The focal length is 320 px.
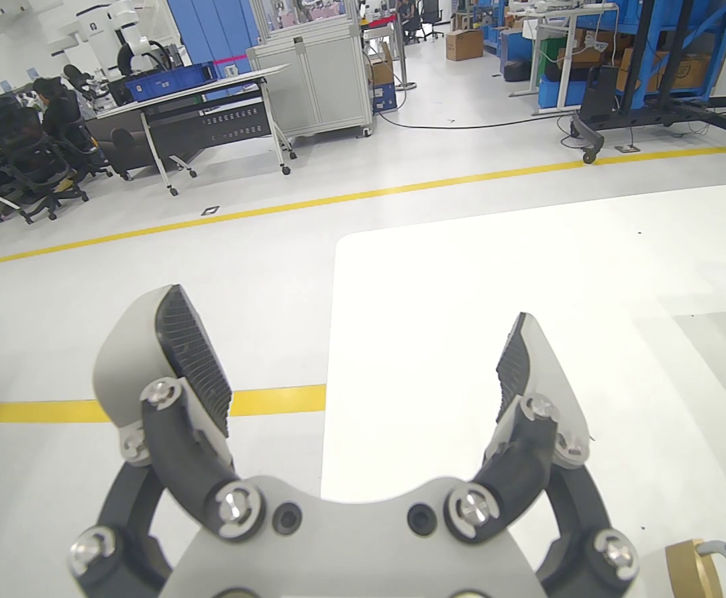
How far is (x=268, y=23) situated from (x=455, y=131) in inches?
73.99

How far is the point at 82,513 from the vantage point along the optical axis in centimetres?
97.6

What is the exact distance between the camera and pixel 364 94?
2842 mm

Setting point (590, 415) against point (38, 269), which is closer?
point (590, 415)

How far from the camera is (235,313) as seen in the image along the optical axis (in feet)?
5.088

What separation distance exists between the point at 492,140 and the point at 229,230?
2.092 metres

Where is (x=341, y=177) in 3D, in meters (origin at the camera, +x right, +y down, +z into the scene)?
(-0.162, -0.929, 2.445)

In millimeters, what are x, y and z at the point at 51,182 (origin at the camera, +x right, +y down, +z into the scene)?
(-3301, -1238, 3138)

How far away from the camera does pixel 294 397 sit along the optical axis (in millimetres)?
1161

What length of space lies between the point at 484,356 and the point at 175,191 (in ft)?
10.801

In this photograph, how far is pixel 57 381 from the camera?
1.406 metres

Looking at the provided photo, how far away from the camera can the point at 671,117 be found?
1958 millimetres

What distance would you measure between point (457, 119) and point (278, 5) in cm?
187.7

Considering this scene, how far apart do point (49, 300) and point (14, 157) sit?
2.214 m

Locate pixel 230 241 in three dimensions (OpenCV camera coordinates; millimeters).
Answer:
(-858, -372, 2050)

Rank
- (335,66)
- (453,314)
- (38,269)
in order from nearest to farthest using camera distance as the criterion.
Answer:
1. (453,314)
2. (38,269)
3. (335,66)

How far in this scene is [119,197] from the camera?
3.114 m

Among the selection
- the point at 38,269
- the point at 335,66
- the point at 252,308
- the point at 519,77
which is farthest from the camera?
the point at 519,77

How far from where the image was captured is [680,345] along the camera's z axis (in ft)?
0.966

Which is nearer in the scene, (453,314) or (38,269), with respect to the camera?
(453,314)

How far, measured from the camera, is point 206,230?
2.209m

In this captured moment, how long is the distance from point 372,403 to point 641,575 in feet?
0.740

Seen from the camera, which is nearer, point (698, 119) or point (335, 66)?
point (698, 119)
